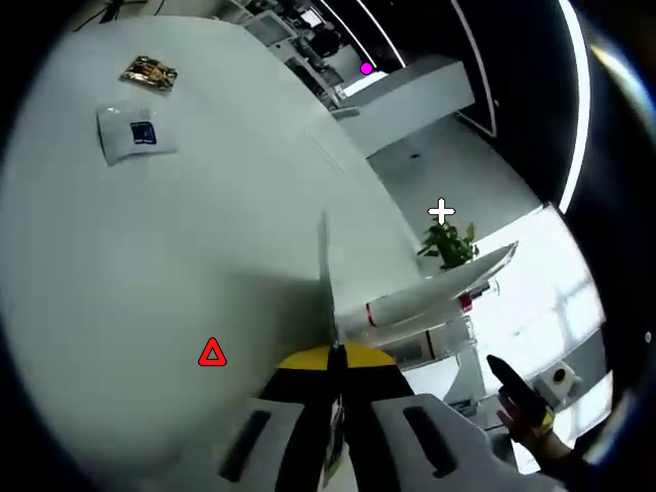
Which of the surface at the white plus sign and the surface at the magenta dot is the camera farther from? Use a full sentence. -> Checking the surface at the white plus sign against the surface at the magenta dot, the farther from the camera turns out to be the surface at the magenta dot.
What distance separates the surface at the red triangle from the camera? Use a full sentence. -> In this image, the depth of the surface at the red triangle is roughly 9.5 cm.
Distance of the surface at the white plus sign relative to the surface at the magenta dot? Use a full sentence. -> Measured point to point, the surface at the magenta dot and the surface at the white plus sign are 469.3 cm apart.
